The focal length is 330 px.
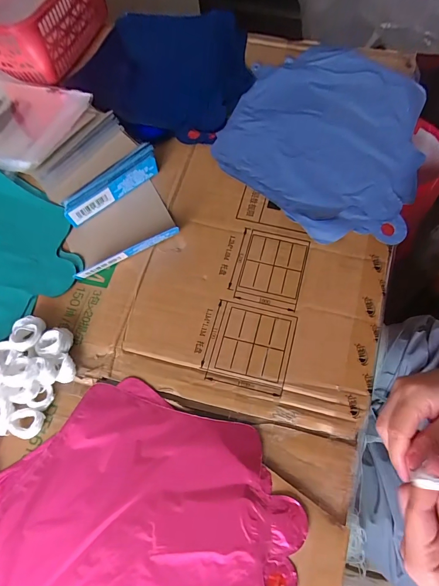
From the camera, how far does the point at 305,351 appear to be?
0.31 m

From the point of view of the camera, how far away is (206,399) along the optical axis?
29.9 centimetres

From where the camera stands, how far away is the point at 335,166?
0.41 meters

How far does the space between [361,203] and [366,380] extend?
0.20m

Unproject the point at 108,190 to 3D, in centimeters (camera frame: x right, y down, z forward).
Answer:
(-11.7, -10.5, 38.8)

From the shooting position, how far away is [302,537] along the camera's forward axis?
0.776 feet

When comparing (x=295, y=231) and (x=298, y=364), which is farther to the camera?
(x=295, y=231)

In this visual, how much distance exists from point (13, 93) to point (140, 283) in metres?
0.35

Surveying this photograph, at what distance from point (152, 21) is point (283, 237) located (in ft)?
1.42

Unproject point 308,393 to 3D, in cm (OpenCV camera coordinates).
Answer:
(8.4, 9.7, 29.4)

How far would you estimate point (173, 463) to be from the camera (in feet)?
0.90

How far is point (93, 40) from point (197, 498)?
0.63m

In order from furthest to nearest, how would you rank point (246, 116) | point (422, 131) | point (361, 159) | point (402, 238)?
1. point (422, 131)
2. point (246, 116)
3. point (361, 159)
4. point (402, 238)

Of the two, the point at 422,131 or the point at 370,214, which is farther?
the point at 422,131

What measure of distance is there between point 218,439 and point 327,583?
0.461 ft

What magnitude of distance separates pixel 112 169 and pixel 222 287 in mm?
179

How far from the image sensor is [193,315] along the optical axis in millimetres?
337

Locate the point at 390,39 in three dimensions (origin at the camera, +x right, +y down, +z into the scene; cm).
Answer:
(83.4, -118.9, 170.3)

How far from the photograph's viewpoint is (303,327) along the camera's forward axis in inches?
12.72

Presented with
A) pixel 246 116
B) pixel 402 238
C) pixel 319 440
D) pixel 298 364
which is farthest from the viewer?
pixel 246 116

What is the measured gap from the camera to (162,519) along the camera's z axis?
255mm

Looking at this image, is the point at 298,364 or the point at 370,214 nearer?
the point at 298,364

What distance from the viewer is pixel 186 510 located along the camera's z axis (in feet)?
0.84
